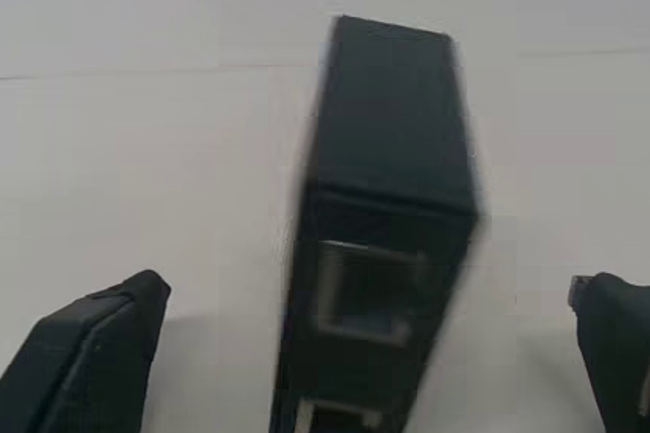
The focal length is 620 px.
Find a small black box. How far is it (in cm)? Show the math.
Pixel: (379, 242)
Opposite edges: (293, 242), (459, 273)
Span in pixels = sqrt((459 - 293)^2 + (273 - 242)^2) = 169 px
Actual span: about 2.0 cm
Depth = focal length * actual span / span in pixels = 620 * 2.0 / 169 = 7.3 cm
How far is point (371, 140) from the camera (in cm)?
7.3
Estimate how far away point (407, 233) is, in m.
0.069
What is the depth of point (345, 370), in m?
0.081
